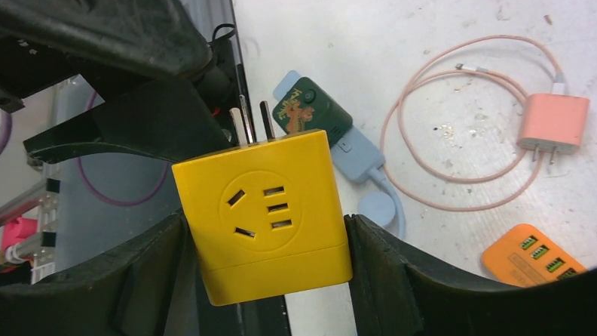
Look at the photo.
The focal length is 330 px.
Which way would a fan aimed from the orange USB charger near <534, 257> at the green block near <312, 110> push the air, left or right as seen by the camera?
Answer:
left
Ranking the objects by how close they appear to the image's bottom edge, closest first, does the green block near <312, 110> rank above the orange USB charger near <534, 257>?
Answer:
no
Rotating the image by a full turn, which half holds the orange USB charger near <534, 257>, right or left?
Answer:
right
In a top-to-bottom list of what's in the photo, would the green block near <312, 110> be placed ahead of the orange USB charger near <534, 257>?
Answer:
yes
